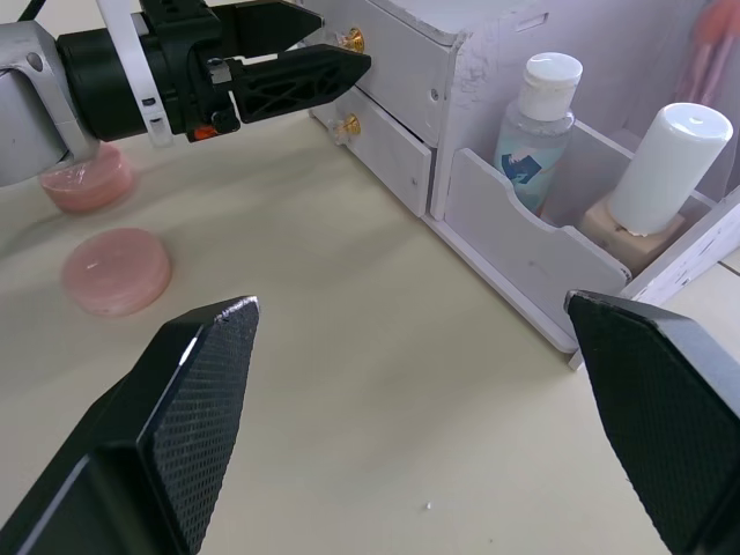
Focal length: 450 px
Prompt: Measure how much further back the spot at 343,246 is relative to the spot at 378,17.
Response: 0.057 m, approximately.

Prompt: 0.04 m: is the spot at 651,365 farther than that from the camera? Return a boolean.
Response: true

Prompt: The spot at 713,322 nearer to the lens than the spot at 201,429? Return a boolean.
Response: false

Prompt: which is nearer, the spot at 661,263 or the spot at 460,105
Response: The spot at 661,263 is closer.

